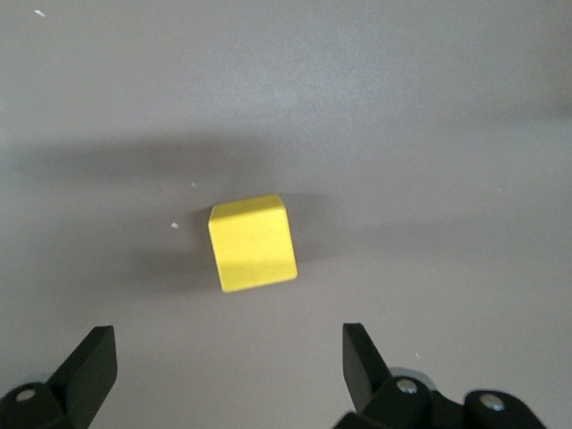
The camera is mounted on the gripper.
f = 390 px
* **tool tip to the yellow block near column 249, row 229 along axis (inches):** 3.4
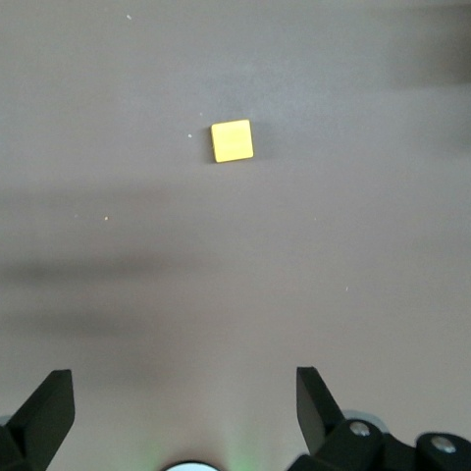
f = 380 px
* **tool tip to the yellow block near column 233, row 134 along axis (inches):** 14.0
